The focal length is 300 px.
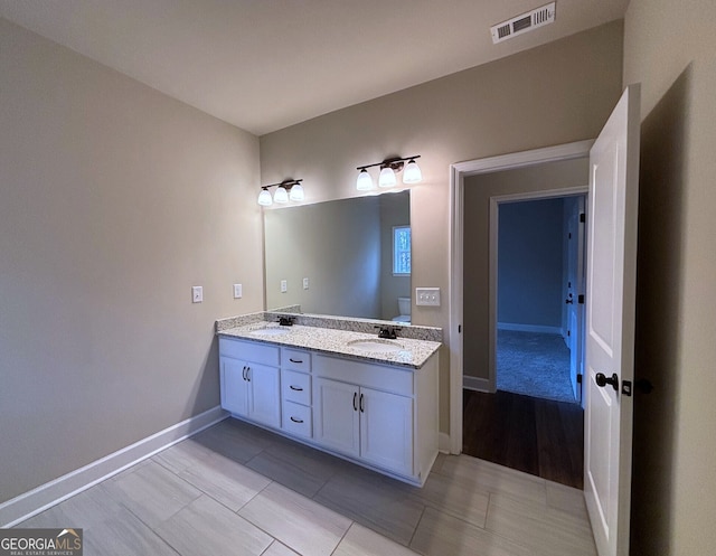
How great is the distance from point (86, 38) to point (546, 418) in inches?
164

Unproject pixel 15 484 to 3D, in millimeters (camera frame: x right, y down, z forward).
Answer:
(-1837, 1109, 1612)

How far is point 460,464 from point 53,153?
3.16 m

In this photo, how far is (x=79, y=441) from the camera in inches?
72.7

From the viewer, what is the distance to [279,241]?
301cm

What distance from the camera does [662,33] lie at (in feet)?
3.61

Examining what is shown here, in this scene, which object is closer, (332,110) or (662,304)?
(662,304)

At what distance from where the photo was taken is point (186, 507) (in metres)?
1.71

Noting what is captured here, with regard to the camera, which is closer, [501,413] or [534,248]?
[501,413]

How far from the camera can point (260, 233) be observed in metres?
3.01

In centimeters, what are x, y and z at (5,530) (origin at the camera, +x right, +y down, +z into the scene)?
(-183, 131, 156)

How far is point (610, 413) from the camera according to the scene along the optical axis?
123 centimetres

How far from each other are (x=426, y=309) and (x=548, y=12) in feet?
5.86

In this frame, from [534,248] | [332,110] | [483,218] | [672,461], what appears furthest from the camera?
[534,248]

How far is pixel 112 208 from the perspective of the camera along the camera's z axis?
1961mm

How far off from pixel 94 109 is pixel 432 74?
2182 mm

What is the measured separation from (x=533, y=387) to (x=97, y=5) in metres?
4.42

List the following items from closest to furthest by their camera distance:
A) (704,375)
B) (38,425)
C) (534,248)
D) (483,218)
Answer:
1. (704,375)
2. (38,425)
3. (483,218)
4. (534,248)

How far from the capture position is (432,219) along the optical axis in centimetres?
216

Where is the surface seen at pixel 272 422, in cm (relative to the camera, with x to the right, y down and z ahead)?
(-66, 111, 232)

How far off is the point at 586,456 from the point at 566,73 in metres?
2.17

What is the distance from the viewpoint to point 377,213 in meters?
2.46
